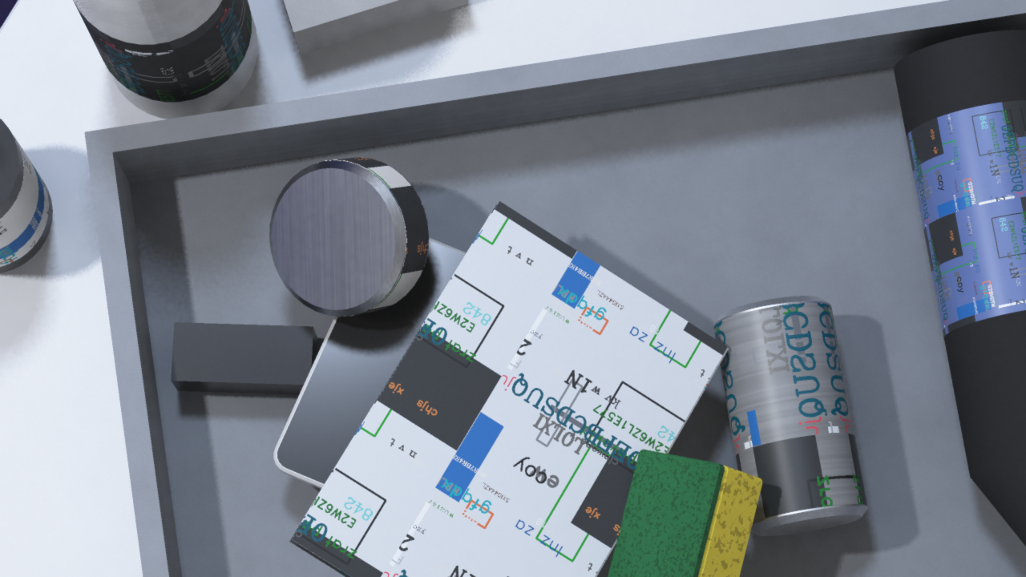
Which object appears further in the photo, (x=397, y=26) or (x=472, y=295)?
(x=397, y=26)

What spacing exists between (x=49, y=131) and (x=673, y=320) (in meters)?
0.380

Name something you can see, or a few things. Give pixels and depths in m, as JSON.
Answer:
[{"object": "block", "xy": [242, 357], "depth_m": 1.725}]

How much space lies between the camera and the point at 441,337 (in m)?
1.667

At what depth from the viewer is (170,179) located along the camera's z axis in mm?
1780

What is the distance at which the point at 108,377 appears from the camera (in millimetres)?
1760

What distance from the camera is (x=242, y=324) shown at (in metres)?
1.729

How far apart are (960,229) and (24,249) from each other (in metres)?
0.520

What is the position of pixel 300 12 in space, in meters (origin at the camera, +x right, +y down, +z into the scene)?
(-0.119, -0.155, 1.755)

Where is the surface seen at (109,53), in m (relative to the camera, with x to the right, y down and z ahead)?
(-0.218, -0.127, 1.685)

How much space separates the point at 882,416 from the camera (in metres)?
1.749

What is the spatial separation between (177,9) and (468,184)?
0.248 m

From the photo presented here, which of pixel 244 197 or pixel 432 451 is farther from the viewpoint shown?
pixel 244 197

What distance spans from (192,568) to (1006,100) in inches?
20.32

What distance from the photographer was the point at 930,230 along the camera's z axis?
1.714m

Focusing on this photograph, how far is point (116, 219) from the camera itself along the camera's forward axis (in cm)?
170.2

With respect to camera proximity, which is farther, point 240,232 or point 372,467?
point 240,232

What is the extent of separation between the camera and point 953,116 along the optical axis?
1700 millimetres
